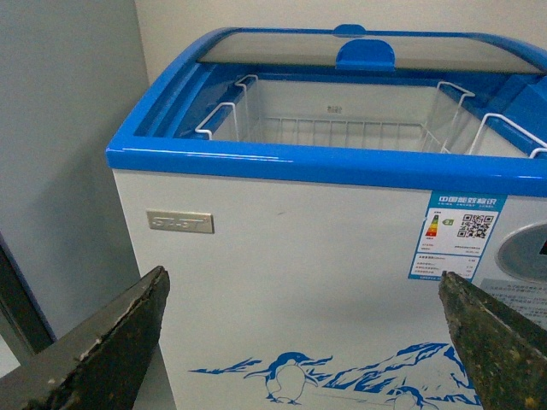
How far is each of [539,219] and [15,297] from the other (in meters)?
0.695

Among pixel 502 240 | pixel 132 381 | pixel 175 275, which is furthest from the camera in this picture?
pixel 175 275

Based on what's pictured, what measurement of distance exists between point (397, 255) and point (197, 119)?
1.012 feet

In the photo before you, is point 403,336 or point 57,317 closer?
point 403,336

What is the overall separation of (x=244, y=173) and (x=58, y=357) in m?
0.262

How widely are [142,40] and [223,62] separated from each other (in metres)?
0.447

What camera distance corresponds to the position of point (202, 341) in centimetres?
45.3

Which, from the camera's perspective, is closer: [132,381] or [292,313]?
[132,381]

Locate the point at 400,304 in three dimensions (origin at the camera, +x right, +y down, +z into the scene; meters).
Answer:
(0.142, 0.106, 0.379)

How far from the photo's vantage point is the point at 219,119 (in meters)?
0.508

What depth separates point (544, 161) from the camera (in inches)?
11.66

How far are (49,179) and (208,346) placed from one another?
1.272ft

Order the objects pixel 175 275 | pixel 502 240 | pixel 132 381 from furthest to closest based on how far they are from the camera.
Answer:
1. pixel 175 275
2. pixel 502 240
3. pixel 132 381

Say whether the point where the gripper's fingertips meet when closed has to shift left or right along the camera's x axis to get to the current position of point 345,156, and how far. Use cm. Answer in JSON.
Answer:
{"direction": "right", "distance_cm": 5.5}

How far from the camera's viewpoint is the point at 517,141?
449mm

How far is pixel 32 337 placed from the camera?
570 mm

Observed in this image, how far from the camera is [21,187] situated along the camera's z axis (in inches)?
20.33

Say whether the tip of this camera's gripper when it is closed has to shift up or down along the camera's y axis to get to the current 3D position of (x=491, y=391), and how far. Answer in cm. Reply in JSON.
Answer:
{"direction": "down", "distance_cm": 2.1}

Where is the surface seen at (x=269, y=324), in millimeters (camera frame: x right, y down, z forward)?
(-4, 141, 420)

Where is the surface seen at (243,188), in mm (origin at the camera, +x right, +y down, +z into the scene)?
(-29, -21, 329)

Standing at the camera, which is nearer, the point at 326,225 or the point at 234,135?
the point at 326,225

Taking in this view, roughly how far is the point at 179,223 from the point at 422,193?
0.241 m

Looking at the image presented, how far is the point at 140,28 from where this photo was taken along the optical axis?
821 millimetres

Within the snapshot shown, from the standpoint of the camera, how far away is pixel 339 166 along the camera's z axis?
0.300 metres

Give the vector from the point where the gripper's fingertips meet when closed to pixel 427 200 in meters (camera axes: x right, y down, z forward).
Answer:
(0.132, -0.030, 0.209)

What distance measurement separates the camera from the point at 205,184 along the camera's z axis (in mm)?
332

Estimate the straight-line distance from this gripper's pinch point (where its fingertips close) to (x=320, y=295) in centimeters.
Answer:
29.5
